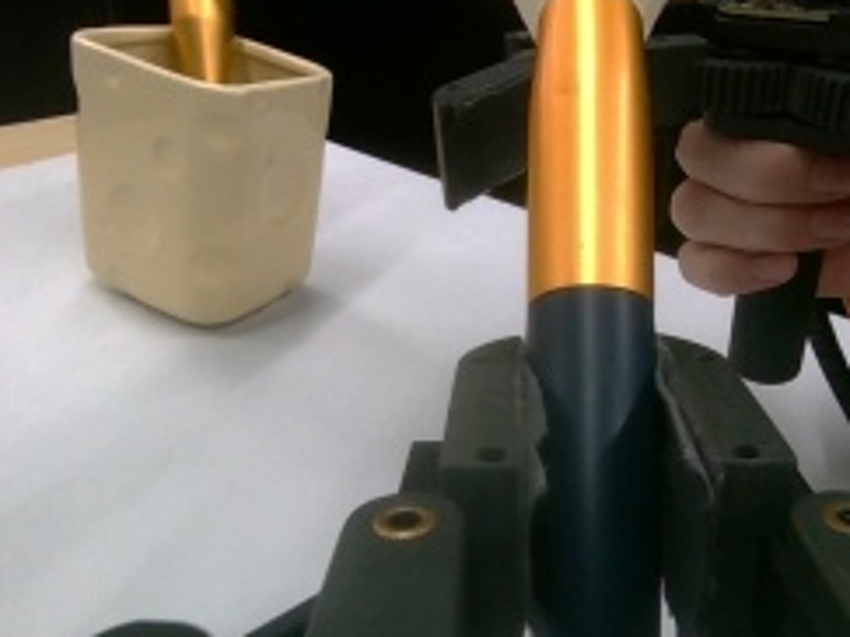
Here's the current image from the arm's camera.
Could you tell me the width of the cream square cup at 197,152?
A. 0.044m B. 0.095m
B. 0.095m

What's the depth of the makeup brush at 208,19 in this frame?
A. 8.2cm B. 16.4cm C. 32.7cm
C. 32.7cm

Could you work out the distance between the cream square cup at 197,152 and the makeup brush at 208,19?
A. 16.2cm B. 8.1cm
B. 8.1cm

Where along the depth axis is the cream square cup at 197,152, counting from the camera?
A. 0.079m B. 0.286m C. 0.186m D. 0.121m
B. 0.286m

